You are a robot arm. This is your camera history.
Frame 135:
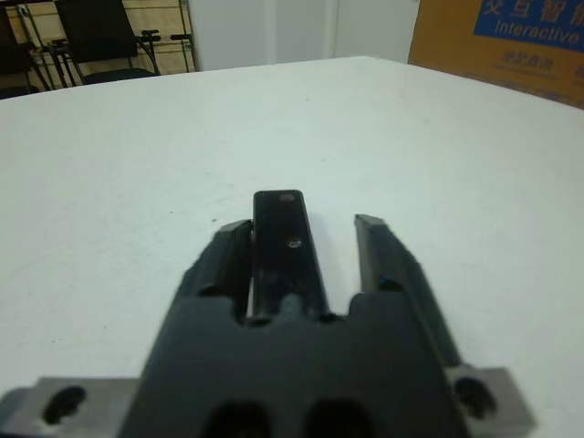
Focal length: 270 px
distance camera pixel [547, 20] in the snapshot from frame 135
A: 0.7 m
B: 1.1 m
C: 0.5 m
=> B
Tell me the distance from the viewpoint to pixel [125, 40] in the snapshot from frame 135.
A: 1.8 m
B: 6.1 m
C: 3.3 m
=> A
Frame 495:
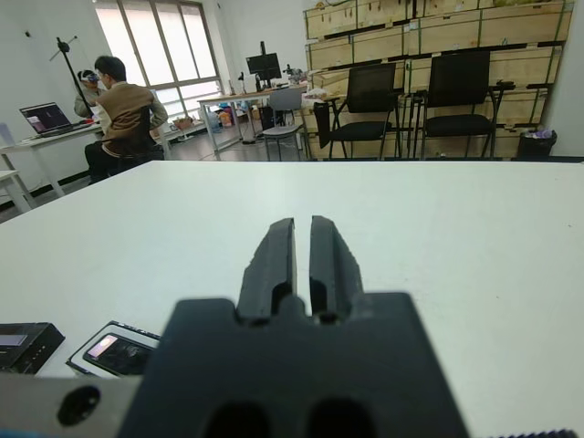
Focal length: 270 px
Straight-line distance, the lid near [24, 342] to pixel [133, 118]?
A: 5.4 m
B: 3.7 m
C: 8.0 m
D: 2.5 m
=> D
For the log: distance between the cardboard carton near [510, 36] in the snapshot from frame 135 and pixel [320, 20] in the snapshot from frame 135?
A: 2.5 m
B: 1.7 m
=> B
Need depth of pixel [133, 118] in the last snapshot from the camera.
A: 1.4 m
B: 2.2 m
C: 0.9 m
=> B
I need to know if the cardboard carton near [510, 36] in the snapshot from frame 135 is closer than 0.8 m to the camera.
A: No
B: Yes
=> A
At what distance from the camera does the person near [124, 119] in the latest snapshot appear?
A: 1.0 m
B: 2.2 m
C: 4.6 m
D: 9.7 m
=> B
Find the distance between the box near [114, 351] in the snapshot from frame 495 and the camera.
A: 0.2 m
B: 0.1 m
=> A
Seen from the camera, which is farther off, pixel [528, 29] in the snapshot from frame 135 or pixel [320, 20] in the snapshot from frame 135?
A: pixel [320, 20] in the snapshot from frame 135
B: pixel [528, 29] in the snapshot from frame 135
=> A
